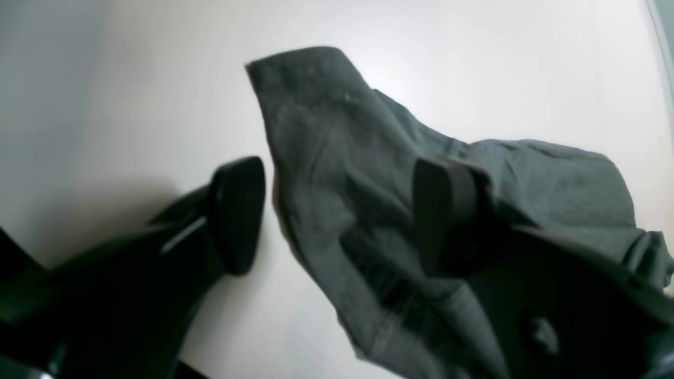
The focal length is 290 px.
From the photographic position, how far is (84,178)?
0.122 m

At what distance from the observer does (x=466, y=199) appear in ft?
0.235

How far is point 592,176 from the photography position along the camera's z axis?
309 millimetres

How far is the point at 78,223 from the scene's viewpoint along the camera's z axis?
0.121m

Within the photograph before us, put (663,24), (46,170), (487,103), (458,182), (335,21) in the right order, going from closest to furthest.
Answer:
(458,182)
(46,170)
(335,21)
(487,103)
(663,24)

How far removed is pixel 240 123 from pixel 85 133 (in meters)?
0.065

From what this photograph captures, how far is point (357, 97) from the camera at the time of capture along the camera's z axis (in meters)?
0.171

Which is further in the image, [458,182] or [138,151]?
[138,151]

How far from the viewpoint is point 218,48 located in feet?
0.470

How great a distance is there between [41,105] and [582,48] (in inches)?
17.27

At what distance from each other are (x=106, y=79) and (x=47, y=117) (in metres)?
0.027

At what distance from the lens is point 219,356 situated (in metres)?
0.151

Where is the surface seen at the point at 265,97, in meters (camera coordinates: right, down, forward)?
(-0.042, -0.051, 0.154)

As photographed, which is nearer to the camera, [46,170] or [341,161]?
[46,170]

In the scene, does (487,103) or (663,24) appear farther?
(663,24)

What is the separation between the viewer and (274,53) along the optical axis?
0.156 metres

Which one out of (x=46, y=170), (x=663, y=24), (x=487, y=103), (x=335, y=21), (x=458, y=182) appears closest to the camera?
(x=458, y=182)

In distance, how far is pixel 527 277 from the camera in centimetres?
6.4

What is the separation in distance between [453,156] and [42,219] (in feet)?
0.766

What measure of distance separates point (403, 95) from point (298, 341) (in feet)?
0.563

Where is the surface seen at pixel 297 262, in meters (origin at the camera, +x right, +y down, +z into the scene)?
(-0.027, 0.041, 0.169)

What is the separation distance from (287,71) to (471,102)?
14.9cm

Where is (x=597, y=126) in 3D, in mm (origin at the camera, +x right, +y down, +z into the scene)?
(288, -75, 320)
